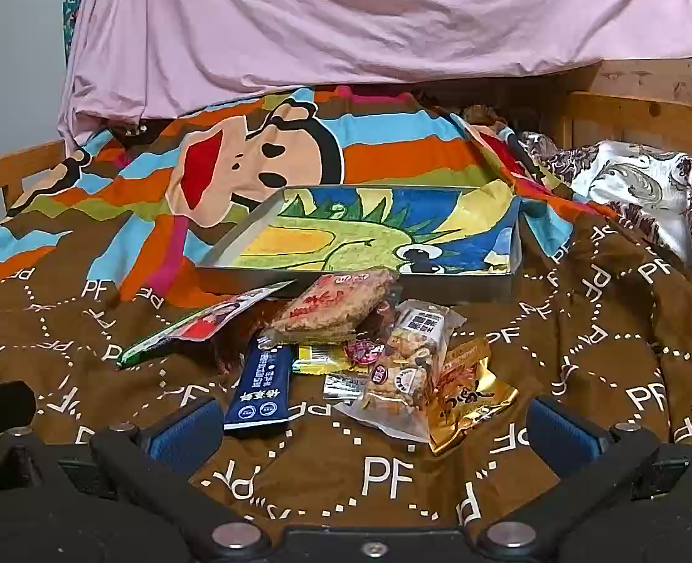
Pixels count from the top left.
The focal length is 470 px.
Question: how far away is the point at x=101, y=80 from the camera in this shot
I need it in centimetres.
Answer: 87.2 cm

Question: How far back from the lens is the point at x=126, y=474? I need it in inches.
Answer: 2.7 in

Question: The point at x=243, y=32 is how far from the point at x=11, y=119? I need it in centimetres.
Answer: 87.4 cm

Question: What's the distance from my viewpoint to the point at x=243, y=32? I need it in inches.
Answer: 36.1 in

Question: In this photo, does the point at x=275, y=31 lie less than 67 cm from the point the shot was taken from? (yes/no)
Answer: No

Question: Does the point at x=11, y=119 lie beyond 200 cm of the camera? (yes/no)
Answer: No

